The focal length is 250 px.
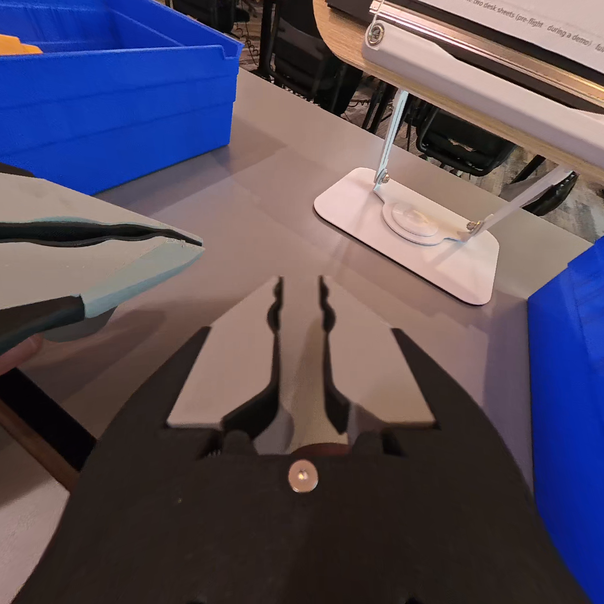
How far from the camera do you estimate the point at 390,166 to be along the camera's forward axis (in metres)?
0.417

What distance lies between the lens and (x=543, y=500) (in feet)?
0.530

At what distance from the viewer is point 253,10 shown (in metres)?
4.270

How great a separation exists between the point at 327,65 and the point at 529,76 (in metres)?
1.911

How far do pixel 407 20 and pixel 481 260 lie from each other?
24.6cm

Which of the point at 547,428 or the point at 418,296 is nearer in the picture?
the point at 547,428

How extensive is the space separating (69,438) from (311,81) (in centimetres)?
216.0

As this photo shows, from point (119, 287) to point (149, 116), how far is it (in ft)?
0.735

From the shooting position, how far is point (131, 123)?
8.78 inches

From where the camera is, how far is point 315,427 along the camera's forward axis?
164 millimetres

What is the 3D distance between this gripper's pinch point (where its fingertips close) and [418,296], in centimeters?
15.8

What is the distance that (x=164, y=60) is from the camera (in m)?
0.212

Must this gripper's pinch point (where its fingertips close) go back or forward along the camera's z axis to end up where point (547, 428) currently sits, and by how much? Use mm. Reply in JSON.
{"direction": "forward", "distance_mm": 31}

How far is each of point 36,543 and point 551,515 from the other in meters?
0.271

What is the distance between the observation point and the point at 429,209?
0.352 meters

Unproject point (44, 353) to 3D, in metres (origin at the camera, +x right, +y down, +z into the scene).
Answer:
(-0.158, 0.032, 0.155)

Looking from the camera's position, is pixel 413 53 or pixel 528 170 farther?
pixel 528 170

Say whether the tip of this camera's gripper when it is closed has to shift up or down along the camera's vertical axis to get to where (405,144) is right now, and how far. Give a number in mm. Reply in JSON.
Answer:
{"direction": "up", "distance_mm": 1574}

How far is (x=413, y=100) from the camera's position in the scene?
77.77 inches

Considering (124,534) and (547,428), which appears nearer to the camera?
(124,534)

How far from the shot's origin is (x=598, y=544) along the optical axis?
12.5 centimetres

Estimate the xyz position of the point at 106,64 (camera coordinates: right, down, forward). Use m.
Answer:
(-0.142, -0.172, 0.184)

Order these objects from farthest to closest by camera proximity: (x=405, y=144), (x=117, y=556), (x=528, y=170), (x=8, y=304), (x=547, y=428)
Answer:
(x=405, y=144)
(x=528, y=170)
(x=547, y=428)
(x=8, y=304)
(x=117, y=556)

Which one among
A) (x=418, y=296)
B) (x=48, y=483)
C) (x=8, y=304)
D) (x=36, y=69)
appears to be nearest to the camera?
(x=8, y=304)

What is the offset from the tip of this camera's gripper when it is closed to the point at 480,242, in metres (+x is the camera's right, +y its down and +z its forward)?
(0.236, -0.064, 0.181)

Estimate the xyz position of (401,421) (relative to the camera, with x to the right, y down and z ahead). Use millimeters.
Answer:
(25, 30, 64)

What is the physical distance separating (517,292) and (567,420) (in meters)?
0.171
